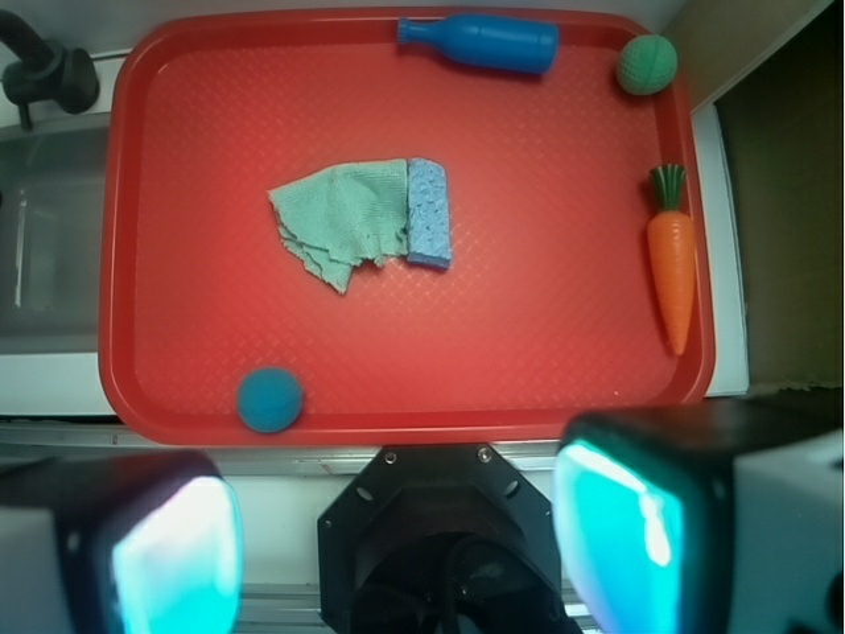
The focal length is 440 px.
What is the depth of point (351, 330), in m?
0.304
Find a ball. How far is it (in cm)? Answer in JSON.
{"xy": [270, 400], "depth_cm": 27.4}
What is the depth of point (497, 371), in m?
0.301
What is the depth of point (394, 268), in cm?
30.8
